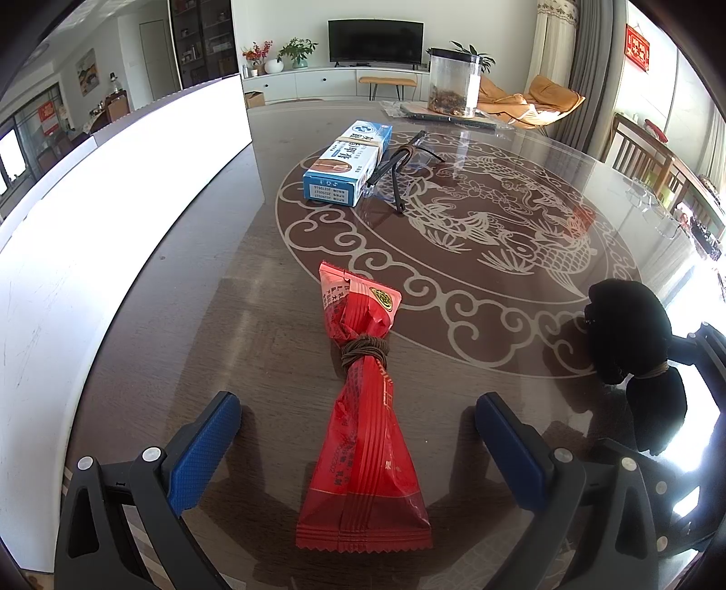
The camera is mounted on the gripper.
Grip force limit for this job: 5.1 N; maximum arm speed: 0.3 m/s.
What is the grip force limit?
5.1 N
Depth of the red snack packet at <363, 422> from the viewer? No need to be exact. Write numbers in words.
Three inches.
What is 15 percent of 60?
9
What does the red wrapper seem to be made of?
It seems to be made of thin plastic or foil.
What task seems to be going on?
Picking up a packet
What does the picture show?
A gripper is positioned over a shiny brown table with a red packet between its fingers, and a blue and white box lies farther back in a living space.
How far does point <312, 88> lie from the point of view of this shot? No need to be exact. Write numbers in words.
Eighty-one inches.
